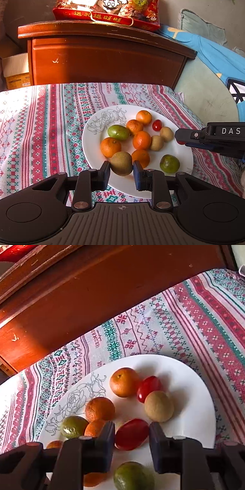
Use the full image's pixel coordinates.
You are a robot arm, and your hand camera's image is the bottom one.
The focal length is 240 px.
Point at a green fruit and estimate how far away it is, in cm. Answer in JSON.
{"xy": [134, 477], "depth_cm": 16.5}
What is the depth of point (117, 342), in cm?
33.8
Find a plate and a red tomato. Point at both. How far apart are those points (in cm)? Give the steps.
Plate: at (195, 386), depth ≈ 21.5 cm
Red tomato: at (131, 434), depth ≈ 20.3 cm
Gap in the image plane ≈ 7.1 cm
Depth gap = 21.5 − 20.3 = 1.2 cm
Total distance = √(gap in the image plane² + depth gap²) = √(7.1² + 1.2²) = 7.2 cm
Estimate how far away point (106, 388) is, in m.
0.281
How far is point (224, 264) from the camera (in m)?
0.326
